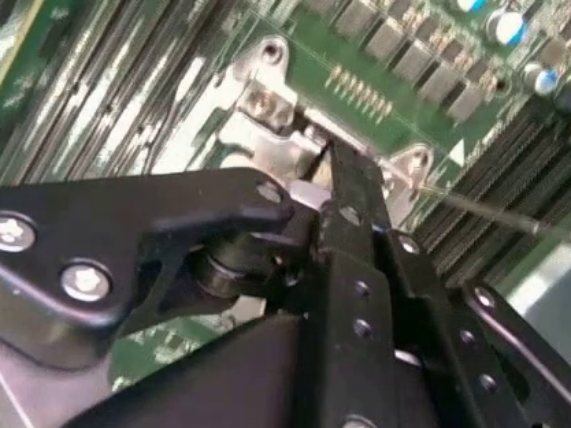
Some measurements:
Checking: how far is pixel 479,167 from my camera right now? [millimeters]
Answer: Approximately 173 millimeters.
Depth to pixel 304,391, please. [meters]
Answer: Approximately 0.072 meters.
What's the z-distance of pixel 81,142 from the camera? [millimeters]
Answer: Approximately 164 millimeters.
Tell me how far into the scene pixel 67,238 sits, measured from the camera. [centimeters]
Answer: Approximately 7.6 centimeters.
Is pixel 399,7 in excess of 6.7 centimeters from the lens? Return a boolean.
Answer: True
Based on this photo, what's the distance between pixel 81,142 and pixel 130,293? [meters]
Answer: Approximately 0.103 meters.
